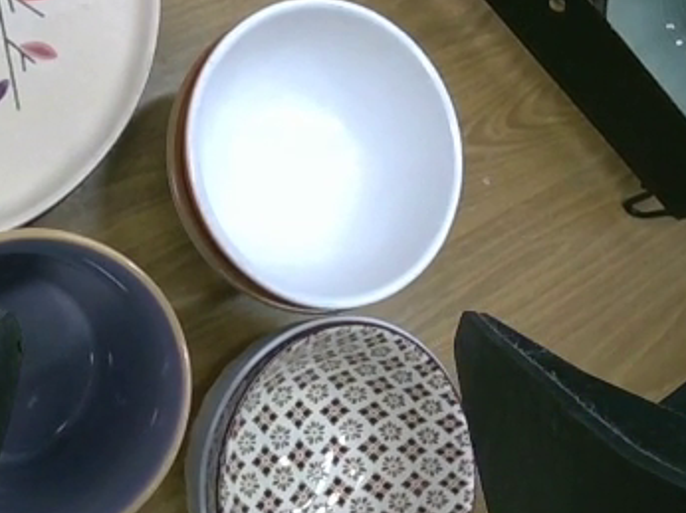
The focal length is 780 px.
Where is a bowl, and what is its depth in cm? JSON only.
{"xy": [324, 137], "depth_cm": 32.9}
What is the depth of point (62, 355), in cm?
31.2
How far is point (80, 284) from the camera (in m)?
0.273
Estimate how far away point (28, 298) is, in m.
0.304
